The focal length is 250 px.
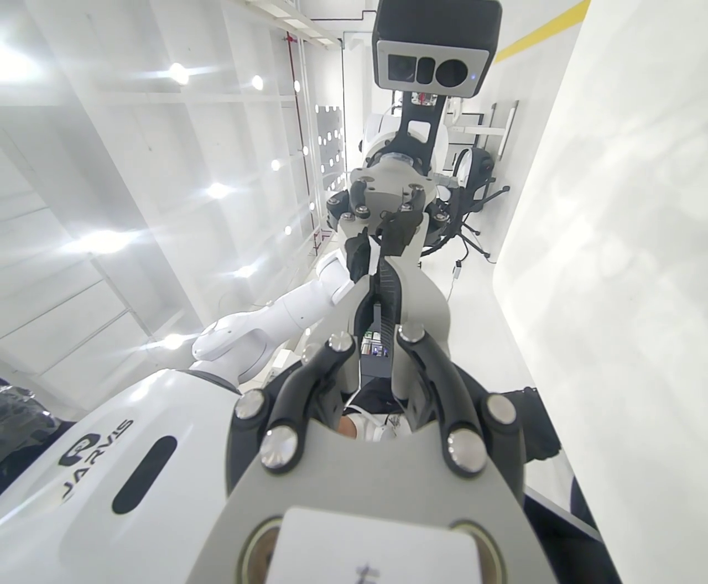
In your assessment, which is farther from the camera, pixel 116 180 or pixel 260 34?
pixel 260 34

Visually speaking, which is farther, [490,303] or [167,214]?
[167,214]

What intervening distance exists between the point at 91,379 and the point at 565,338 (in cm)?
459.6

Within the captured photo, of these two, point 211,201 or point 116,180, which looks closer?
point 116,180

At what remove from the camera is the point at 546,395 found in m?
0.330

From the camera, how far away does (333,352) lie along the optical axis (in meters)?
0.086

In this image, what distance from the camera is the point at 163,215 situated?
335.9 cm

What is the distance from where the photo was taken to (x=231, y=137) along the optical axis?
417.0cm

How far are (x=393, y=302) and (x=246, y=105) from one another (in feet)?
18.326

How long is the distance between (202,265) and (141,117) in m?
1.997

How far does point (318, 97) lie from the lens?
587.8 cm

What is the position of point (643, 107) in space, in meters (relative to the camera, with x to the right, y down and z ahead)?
(0.264, -0.163, 0.241)

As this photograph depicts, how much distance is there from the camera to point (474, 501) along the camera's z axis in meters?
0.053

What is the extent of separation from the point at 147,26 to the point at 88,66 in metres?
0.974

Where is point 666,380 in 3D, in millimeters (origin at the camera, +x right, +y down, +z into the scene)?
(229, 84, 193)

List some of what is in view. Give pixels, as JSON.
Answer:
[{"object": "thin pale zip tie", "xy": [377, 249]}]

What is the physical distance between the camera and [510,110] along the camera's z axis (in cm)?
227.0

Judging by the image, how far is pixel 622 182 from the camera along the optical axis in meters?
0.255
